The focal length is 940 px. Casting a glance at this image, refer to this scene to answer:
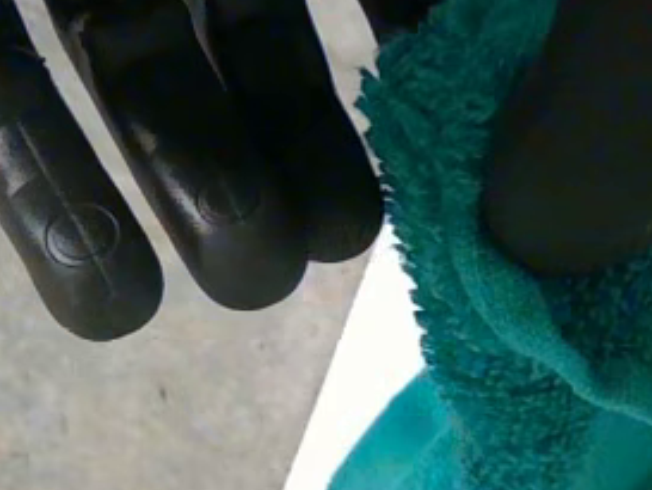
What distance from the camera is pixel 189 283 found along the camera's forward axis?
0.625 m

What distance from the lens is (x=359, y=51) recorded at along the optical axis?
2.185 feet

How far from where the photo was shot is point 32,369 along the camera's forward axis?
0.596 metres

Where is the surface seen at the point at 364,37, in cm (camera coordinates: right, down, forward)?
(2.7, -14.4, 66.6)

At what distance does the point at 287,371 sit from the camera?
637 mm

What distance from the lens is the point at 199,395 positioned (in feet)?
2.037

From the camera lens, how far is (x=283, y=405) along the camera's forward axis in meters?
0.634

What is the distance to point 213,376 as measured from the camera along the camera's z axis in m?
0.624

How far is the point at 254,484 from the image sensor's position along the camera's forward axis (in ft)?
2.053

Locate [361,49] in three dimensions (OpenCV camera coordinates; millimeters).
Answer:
(25, -136, 666)

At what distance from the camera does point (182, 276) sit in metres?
0.625

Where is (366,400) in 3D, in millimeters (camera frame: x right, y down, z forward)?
(23, 90, 535)
